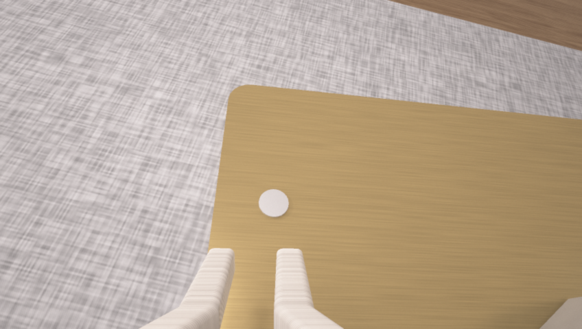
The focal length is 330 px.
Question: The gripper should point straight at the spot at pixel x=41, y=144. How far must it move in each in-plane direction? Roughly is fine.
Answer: Left: 141 millimetres, up: 20 millimetres.

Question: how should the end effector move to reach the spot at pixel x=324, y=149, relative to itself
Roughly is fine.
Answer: Right: 38 millimetres, up: 10 millimetres, forward: 123 millimetres.

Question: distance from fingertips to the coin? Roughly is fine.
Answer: Roughly 88 millimetres.

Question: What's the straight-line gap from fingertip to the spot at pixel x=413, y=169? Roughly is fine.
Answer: Roughly 157 millimetres.

